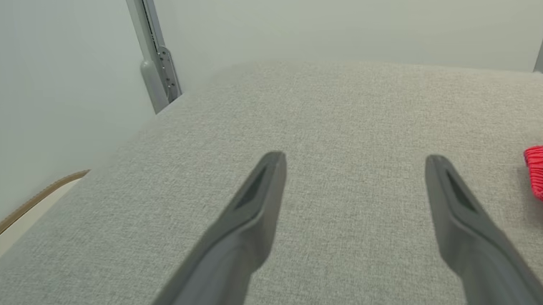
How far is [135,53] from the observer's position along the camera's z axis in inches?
35.28

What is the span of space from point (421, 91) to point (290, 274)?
27.7cm

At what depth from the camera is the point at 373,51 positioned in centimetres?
83.9

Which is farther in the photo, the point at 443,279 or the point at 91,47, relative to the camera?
the point at 91,47

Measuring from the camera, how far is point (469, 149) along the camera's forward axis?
0.289 meters

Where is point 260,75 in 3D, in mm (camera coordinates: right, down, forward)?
(-14, -109, 502)

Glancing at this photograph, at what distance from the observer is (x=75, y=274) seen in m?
0.264

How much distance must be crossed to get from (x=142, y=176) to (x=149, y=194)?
0.108ft

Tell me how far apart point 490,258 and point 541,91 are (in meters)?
0.418

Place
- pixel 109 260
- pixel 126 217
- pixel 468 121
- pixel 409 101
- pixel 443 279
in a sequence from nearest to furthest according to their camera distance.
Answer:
pixel 443 279 < pixel 109 260 < pixel 126 217 < pixel 468 121 < pixel 409 101

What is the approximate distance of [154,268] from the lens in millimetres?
254

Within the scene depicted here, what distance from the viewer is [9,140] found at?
632 millimetres

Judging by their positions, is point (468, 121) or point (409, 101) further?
point (409, 101)

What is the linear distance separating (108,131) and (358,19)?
617 mm

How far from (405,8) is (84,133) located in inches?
28.90

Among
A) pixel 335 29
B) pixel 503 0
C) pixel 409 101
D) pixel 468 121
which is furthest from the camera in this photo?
pixel 335 29

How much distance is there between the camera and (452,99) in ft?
1.204

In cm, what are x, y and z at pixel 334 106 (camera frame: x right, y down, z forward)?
(7.0, -5.1, 38.5)

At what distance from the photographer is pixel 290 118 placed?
14.83 inches

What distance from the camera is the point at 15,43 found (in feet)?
2.050

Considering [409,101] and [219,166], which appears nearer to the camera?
[219,166]

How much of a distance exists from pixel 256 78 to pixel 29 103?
0.413 metres

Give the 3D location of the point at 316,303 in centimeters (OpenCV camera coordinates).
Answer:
(2.8, 9.3, 21.2)
